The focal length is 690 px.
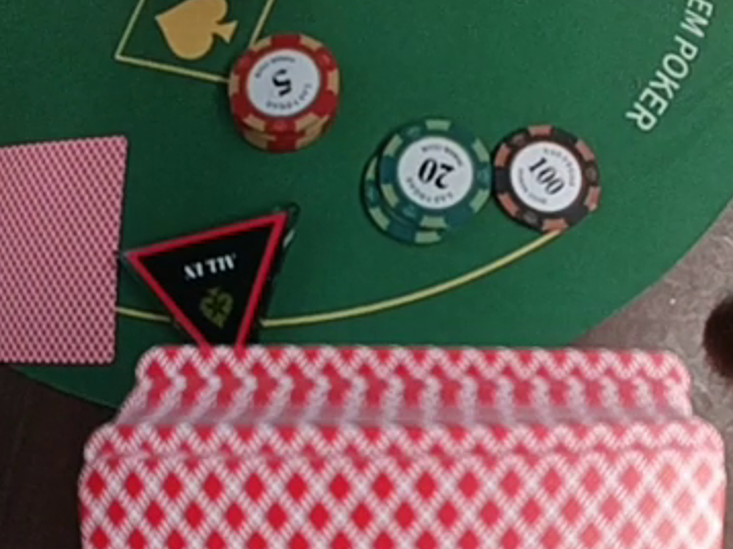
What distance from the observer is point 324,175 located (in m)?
0.251

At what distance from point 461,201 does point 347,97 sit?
59mm

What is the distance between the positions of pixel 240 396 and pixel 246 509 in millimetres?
13

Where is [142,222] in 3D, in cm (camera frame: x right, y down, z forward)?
(-8.5, -2.1, 25.2)

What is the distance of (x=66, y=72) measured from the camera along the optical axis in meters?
0.263

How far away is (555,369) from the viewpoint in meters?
0.069

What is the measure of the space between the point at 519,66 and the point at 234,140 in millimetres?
111

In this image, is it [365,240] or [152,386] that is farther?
[365,240]

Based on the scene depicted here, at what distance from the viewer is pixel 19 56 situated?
0.874 ft

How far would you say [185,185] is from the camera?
0.831 feet

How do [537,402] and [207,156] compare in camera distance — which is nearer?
[537,402]

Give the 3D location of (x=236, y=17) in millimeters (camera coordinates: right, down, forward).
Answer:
(-52, -104, 262)

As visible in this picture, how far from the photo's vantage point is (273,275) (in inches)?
9.39

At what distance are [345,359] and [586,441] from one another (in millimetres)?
26

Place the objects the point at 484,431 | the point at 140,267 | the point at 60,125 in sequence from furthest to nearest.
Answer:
the point at 60,125 > the point at 140,267 > the point at 484,431

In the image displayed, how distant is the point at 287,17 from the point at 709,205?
0.178 metres

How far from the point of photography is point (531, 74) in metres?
0.252

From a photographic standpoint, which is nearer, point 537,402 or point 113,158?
point 537,402

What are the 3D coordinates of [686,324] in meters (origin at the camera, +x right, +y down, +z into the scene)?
(0.120, 0.016, 0.239)

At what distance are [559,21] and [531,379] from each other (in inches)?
8.84

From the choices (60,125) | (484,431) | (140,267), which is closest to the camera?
(484,431)

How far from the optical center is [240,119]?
241 millimetres

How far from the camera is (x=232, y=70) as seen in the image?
24.5 cm
